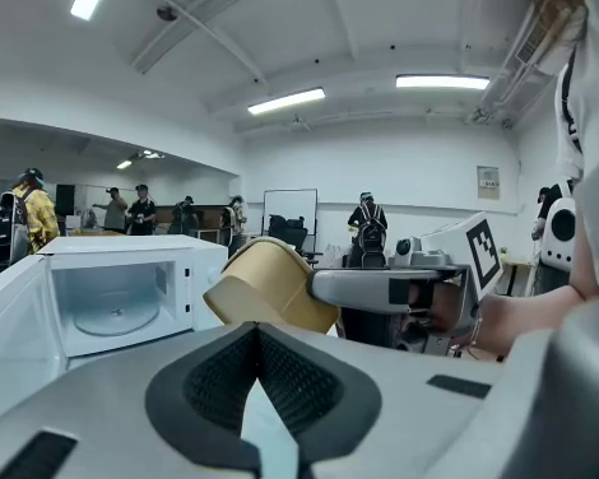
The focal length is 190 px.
In terms of depth, which comes first from the camera: the spot at pixel [190, 120] or the spot at pixel [115, 83]?
spot at pixel [115, 83]
Distance of the spot at pixel [362, 102] from the lens in cm? Leave out the unit.
289
How far away from the viewer does the spot at pixel [349, 142] sit in cm? Leave out the unit.
334
Estimate, in the real 3D scene, the distance from the spot at pixel [362, 102] to the spot at pixel [349, 142]. Use cm. Leave out the unit.
73
